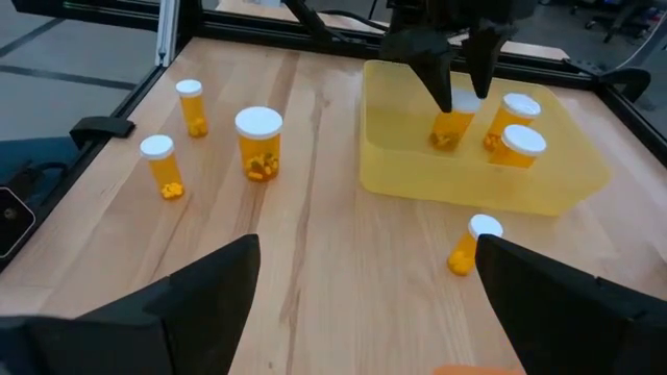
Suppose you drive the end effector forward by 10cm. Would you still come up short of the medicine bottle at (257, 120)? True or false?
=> True
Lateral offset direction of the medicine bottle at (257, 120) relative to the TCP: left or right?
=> Left
